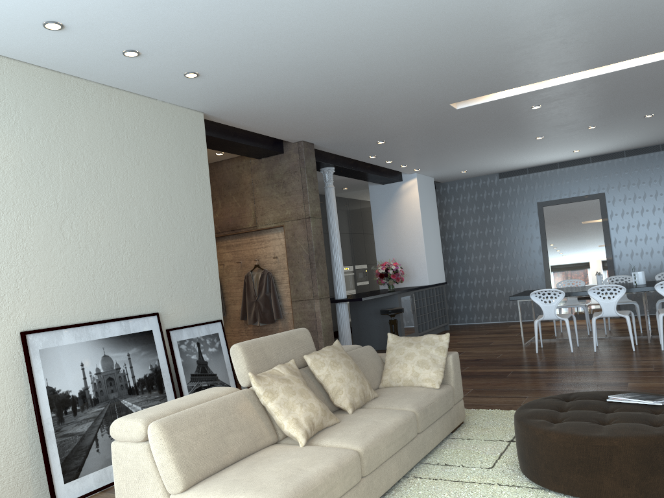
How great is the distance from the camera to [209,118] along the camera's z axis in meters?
5.80

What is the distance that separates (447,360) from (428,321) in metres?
5.96

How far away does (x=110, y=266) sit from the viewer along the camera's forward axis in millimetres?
4450

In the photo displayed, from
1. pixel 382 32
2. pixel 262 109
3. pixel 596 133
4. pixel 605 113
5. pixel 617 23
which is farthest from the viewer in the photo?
pixel 596 133

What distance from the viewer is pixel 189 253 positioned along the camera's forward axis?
5210 mm

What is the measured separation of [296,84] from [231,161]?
9.33 feet

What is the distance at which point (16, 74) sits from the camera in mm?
3956

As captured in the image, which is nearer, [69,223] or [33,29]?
[33,29]

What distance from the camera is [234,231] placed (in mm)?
7692

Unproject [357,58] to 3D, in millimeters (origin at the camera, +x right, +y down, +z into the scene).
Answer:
(205, -1524, 4605)

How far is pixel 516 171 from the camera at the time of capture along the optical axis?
37.4ft

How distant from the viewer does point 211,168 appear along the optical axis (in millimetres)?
7872

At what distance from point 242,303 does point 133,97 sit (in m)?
3.49

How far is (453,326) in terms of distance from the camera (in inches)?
463

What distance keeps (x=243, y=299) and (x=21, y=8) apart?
4.85 metres

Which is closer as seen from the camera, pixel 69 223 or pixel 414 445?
pixel 414 445

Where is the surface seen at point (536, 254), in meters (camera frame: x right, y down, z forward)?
(3.99, 0.11, 11.22)

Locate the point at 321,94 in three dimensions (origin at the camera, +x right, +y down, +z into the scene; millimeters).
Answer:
(-95, -1455, 5412)

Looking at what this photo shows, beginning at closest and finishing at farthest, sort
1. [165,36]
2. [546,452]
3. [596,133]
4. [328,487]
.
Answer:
[328,487] < [546,452] < [165,36] < [596,133]

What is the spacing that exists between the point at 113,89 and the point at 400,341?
3092mm

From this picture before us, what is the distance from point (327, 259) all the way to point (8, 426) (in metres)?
8.49

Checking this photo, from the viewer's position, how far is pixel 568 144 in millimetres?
9307

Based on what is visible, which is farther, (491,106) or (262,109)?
(491,106)
